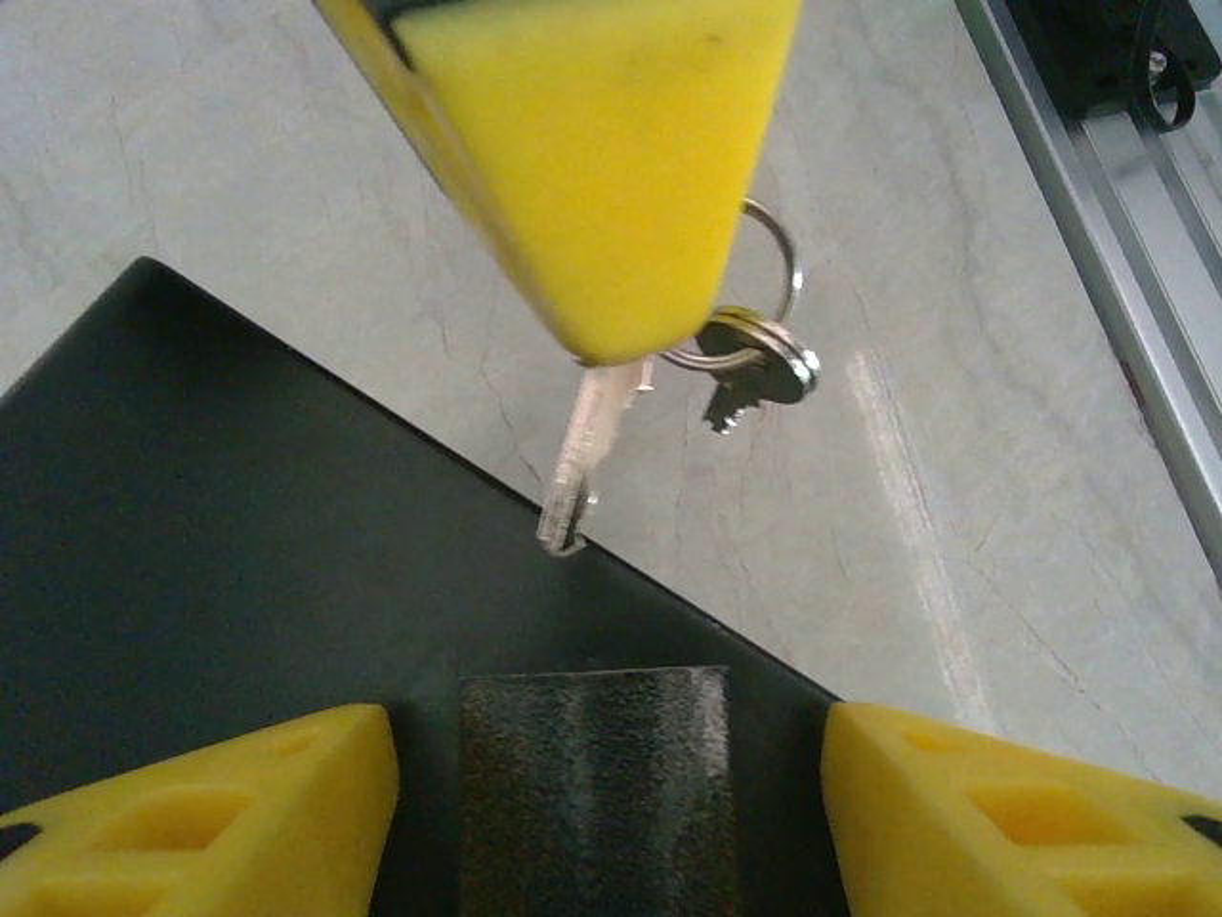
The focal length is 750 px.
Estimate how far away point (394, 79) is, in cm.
6.9
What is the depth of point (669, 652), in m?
0.101
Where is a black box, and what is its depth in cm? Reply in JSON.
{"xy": [230, 575], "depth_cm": 10.3}
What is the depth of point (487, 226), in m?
0.074
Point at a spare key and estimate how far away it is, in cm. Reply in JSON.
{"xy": [757, 356], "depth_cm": 9.2}
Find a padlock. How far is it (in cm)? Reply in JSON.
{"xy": [596, 784], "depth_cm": 8.7}
